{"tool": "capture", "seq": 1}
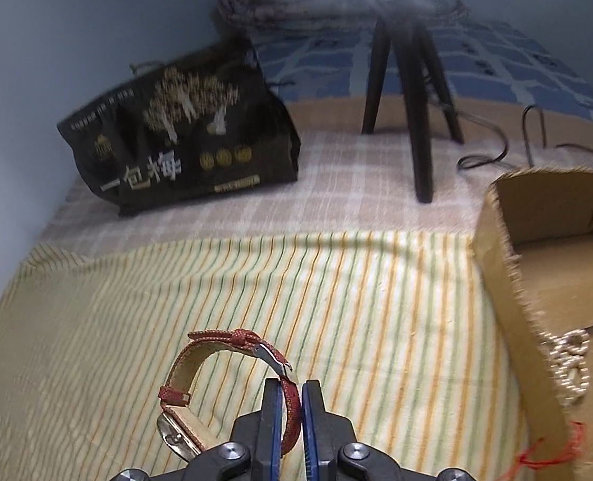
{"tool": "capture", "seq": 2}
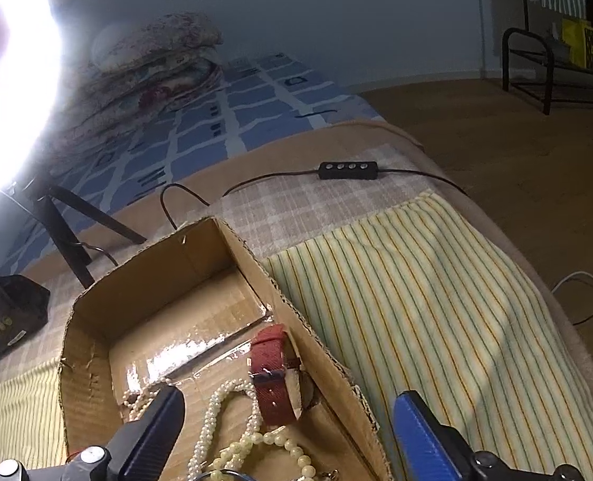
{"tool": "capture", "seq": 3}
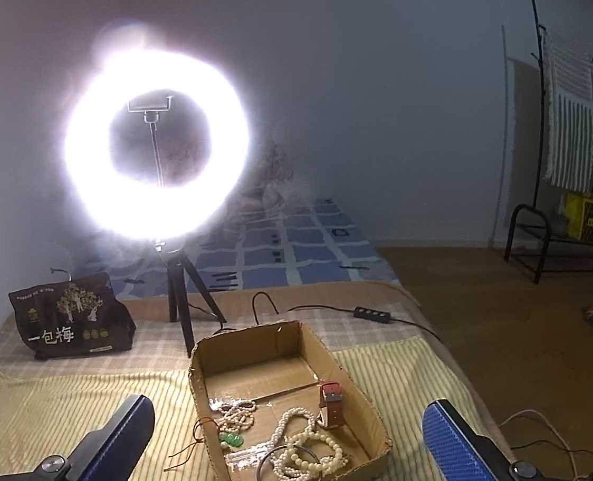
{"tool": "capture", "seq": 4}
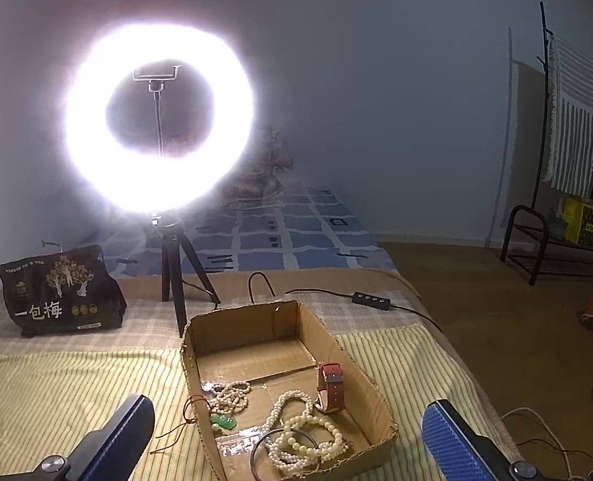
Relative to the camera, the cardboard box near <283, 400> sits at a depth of 34.7 cm.
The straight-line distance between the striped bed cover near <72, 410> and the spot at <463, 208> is 215.4 cm.
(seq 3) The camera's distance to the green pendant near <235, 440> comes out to 32.7 cm.
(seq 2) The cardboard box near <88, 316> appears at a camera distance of 25.1 cm.
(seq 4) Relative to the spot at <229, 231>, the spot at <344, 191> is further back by 80.3 cm.
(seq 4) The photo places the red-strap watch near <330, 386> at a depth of 31.5 cm.
